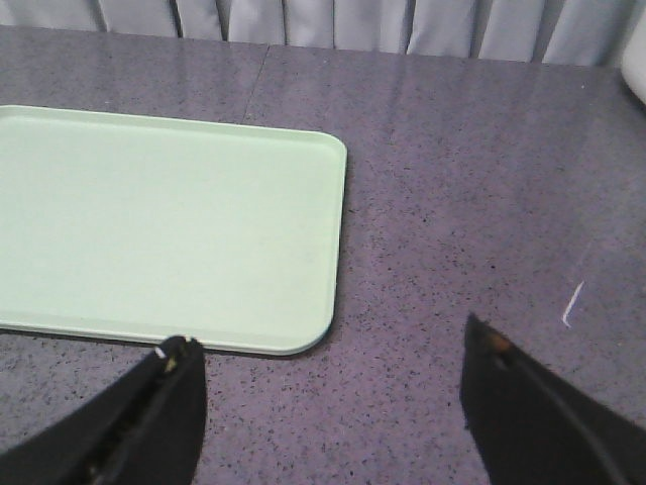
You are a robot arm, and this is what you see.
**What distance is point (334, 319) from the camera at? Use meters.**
0.345 m, roughly.

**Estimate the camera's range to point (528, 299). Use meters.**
0.367 m or so.

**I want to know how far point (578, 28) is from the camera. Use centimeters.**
Point (578, 28) sits about 65.8 cm away.

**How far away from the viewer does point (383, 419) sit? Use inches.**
That's 11.5 in.

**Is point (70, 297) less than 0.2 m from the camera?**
nope

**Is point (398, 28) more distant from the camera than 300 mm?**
yep

